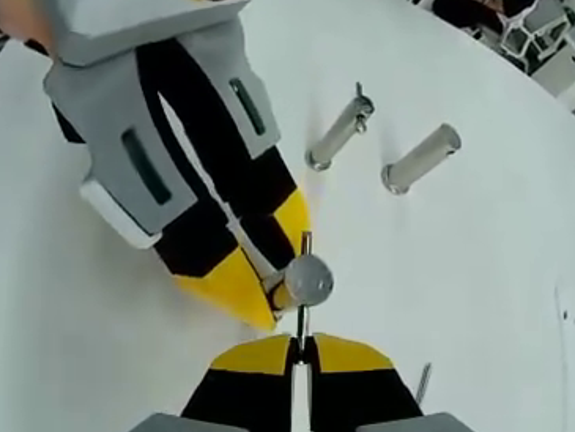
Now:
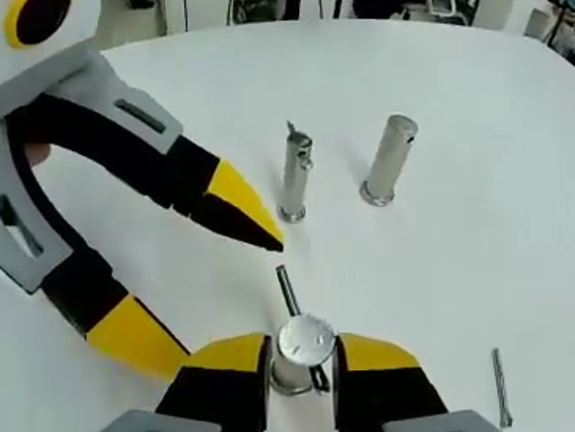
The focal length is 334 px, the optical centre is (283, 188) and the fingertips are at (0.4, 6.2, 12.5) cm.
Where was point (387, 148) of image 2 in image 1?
[426, 148]
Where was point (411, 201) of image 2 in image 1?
[420, 203]
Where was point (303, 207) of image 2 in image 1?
[329, 161]
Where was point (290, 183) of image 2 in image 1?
[333, 136]
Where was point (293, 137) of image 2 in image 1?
[360, 99]
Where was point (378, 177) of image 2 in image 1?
[403, 168]
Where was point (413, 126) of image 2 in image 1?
[457, 143]
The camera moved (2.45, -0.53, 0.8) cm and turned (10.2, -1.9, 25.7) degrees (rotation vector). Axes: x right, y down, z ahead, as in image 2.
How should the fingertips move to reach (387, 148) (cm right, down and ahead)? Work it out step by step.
Match in image 1: (426, 148)
Lens distortion: too large to triangulate
Depth ≈ 19.9 cm
Right of the camera ≈ 6.4 cm
Down from the camera ≈ -2.5 cm
Offset = (right, down, depth) - fingertips = (6.4, -2.5, 19.9) - (0.4, 6.2, 12.5) = (6.0, -8.7, 7.4) cm
Between the fingers? no
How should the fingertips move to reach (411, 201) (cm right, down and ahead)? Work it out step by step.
Match in image 1: (420, 203)
Lens distortion: small
With the camera's turn undone = (420, 203) rotated by (-10.2, 1.9, -25.7) degrees = (440, 197)
Parallax in x = 440 - 411 = 29 px
Pixels from centre = 440 - 283 = 157 px
Depth = (focal length * move right - pixels from centre * move ahead) / parallax = (334 * 2.45 - 157 * 0.8) / 29 = (818.3 - 125.6) / 29 = 692.7 / 29 = 23.9 cm
Right of the camera ≈ 9.7 cm
Down from the camera ≈ 0.9 cm
Offset = (right, down, depth) - fingertips = (9.7, 0.9, 23.9) - (0.4, 6.2, 12.5) = (9.3, -5.3, 11.4) cm
Between the fingers? no
